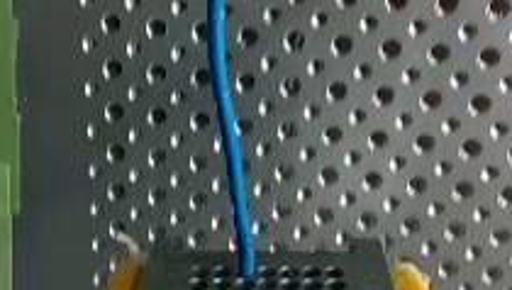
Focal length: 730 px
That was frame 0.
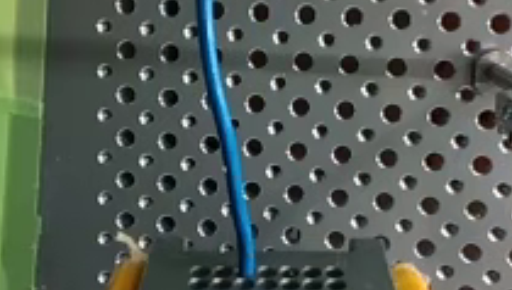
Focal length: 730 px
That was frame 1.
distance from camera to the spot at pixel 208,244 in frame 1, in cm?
approximately 34.4cm
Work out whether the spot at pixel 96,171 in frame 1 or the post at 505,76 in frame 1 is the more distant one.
the spot at pixel 96,171 in frame 1
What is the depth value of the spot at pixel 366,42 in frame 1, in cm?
approximately 31.7cm
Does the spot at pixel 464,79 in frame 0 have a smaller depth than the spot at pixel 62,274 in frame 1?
yes
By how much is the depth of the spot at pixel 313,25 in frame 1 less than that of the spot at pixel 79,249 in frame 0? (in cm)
4.9cm
